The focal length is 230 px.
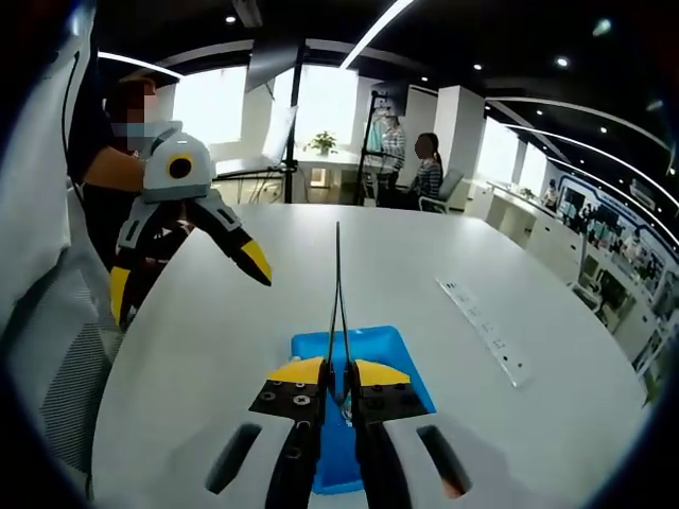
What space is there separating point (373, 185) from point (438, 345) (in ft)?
7.10

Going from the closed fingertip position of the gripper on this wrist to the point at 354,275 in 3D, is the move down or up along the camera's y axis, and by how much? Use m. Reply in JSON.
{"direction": "up", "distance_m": 0.031}

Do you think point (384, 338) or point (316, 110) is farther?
point (316, 110)

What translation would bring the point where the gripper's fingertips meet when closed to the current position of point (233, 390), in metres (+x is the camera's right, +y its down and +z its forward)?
(-0.125, 0.086, 0.075)

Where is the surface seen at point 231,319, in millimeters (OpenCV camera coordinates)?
(-160, 88, 293)

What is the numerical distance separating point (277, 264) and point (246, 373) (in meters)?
0.24

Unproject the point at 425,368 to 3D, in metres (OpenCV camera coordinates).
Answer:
(0.113, 0.145, 0.258)

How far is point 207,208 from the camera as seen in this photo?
0.20m

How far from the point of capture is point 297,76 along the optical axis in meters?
0.72

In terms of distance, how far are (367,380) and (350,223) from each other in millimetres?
599

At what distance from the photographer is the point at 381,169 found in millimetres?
2154

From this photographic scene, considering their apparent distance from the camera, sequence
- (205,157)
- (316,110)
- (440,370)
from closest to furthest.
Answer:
(205,157) < (440,370) < (316,110)

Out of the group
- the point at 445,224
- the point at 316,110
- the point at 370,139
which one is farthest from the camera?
the point at 316,110

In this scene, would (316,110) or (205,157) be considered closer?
(205,157)

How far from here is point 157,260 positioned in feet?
2.05

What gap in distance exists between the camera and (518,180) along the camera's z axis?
4171 millimetres

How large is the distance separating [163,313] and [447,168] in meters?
4.37

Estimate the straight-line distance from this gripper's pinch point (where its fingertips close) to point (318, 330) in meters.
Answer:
0.18

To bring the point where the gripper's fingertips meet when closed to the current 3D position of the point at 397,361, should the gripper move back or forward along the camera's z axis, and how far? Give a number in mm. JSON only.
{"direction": "forward", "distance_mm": 107}

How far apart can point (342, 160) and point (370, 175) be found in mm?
358

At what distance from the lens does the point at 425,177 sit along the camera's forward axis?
1.98 meters

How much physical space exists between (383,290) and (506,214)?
3.19m

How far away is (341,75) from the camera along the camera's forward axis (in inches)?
126.07

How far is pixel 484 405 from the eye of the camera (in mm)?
200

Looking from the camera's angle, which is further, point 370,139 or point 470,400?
point 370,139

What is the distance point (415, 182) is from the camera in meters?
2.10

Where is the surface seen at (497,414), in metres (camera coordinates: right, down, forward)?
(0.202, 0.201, 0.184)
